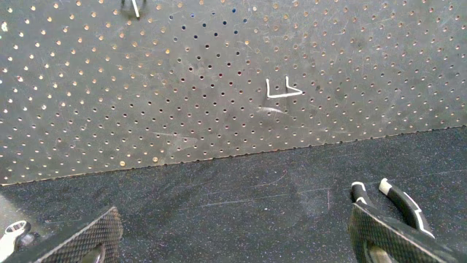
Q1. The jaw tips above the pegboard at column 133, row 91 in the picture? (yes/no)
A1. No

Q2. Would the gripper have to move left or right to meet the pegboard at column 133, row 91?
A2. Left

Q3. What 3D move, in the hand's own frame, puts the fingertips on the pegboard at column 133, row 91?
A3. Left: 14.6 centimetres, then down: 2.1 centimetres, then forward: 23.6 centimetres

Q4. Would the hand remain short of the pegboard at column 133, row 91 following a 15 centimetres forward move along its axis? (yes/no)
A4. Yes

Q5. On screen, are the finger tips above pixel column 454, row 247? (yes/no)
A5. Yes

